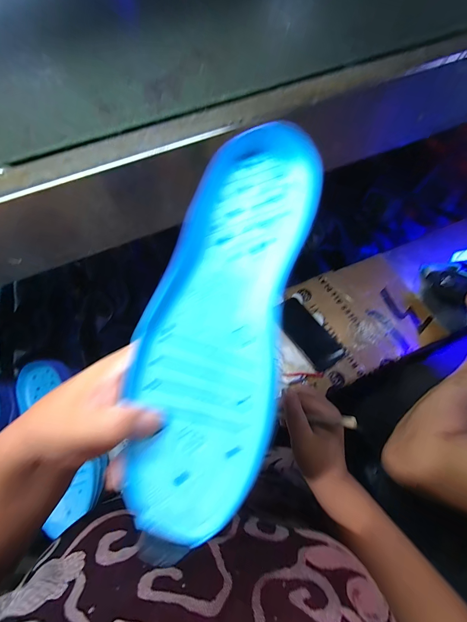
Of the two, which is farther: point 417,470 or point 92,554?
point 417,470

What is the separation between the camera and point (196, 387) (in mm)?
197

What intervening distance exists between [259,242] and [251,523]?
25.7 cm

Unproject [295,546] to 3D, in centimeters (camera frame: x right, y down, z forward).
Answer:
(5.4, 20.8, 25.1)

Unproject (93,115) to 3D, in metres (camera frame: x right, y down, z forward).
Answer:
(-0.155, -0.216, 0.314)

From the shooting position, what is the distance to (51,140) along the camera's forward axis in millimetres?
286

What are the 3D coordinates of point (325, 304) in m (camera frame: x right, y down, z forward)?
(0.209, -0.014, 0.648)

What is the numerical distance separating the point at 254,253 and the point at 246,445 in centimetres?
13.3

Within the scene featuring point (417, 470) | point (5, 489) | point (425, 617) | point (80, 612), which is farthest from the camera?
point (417, 470)

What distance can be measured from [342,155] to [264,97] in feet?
0.41

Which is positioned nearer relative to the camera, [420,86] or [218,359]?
[218,359]

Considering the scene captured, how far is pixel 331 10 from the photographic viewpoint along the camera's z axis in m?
0.83

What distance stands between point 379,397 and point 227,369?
0.61 metres

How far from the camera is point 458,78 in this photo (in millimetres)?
344

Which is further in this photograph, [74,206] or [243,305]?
[74,206]

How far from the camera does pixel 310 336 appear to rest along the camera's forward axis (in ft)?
2.01

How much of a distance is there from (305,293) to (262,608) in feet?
1.80

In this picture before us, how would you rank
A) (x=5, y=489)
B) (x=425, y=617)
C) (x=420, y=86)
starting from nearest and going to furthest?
(x=5, y=489) < (x=425, y=617) < (x=420, y=86)

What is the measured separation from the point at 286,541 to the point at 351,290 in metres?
0.53

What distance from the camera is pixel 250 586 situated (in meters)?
0.21

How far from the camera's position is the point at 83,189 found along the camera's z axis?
0.27 m

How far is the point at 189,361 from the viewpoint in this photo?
0.20 metres

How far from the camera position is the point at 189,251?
0.657 feet
